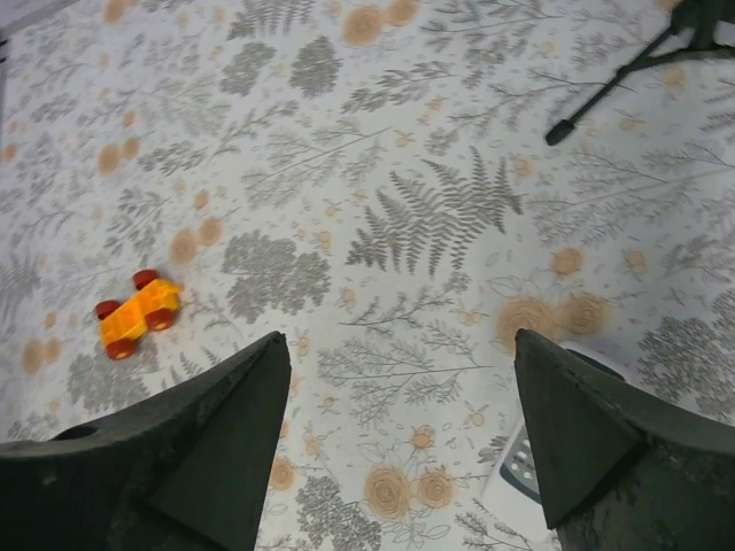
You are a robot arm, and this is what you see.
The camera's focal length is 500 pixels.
Relative to the surface at (164, 509), how far back does the orange toy car seen at (139, 312) sit?
Options: 0.172m | 0.279m | 0.734m | 0.453m
0.453m
Tell me how far into the scene the fern-printed worktop seen at (430, 230) sits, measured from the camera.
Options: 0.404m | 0.808m | 0.202m
0.404m
The remote control seen at (518, 471) and the surface at (226, 84): which of them is farther from the lens?
Options: the remote control seen at (518, 471) | the surface at (226, 84)
the surface at (226, 84)
Between the surface at (733, 203) and the surface at (340, 264), which is nearer the lens?
Options: the surface at (733, 203) | the surface at (340, 264)
the surface at (733, 203)
Would you say the surface at (106, 381) is behind the surface at (455, 409), depth-wise, from the camera's view?
Options: Yes | No
Yes
What depth would a depth sensor at the camera report for the surface at (583, 387)?
Options: 0.093m | 0.137m | 0.063m
0.093m
